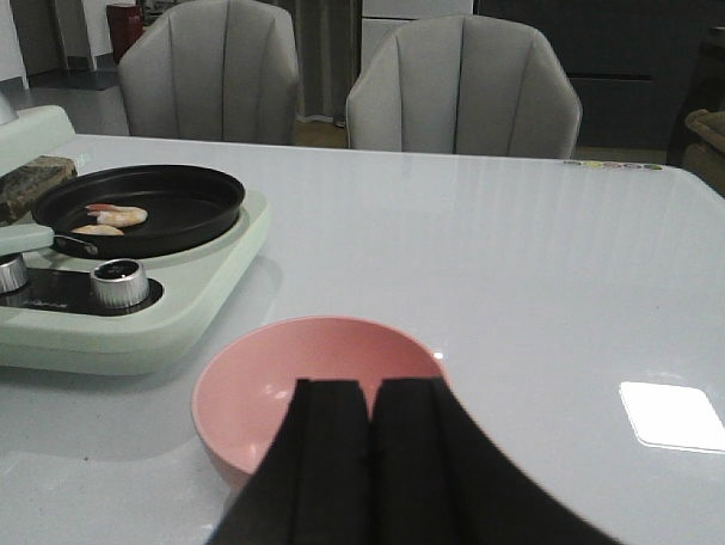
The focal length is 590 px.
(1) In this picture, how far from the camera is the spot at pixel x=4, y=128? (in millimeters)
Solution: Maybe 455 mm.
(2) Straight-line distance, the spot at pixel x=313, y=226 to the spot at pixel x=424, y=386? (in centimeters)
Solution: About 54.4 cm, straight-line.
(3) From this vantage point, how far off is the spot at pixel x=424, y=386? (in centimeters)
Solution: Looks like 10.8 cm.
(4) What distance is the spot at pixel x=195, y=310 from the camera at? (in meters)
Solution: Roughly 0.382 m from the viewpoint.
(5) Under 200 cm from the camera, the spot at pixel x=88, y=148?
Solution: Yes
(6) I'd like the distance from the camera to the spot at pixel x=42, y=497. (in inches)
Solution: It's roughly 12.5 in from the lens.
